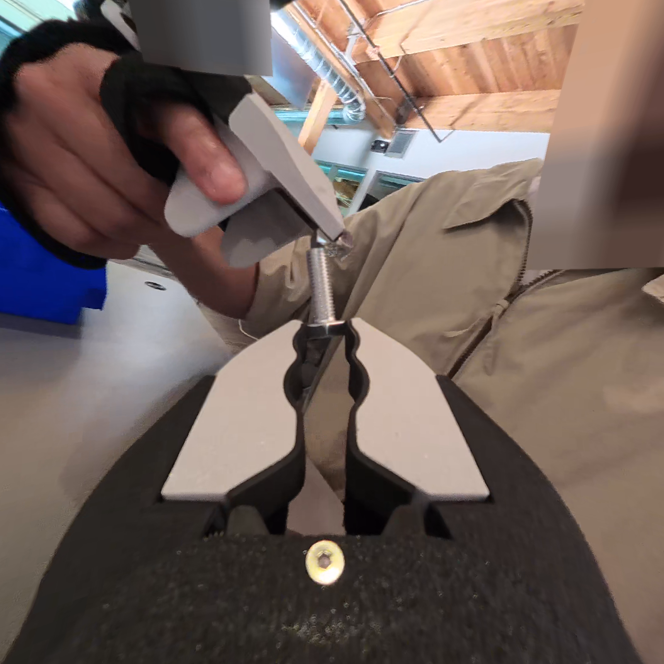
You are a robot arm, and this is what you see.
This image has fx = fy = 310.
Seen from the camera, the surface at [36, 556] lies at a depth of 0.15 meters.
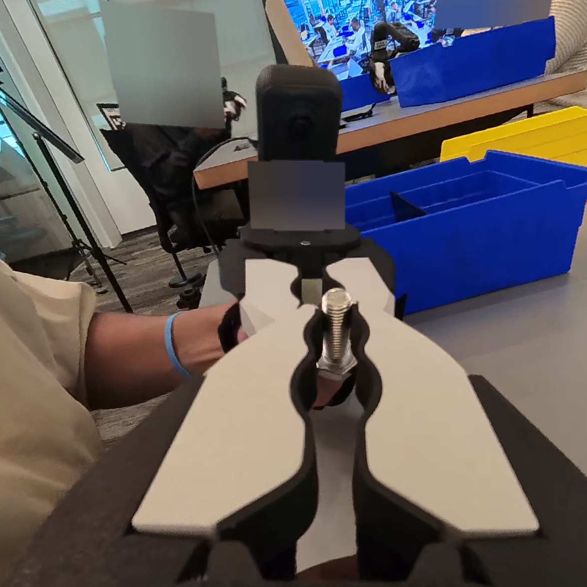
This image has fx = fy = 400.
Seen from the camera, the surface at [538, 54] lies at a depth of 0.87 meters.
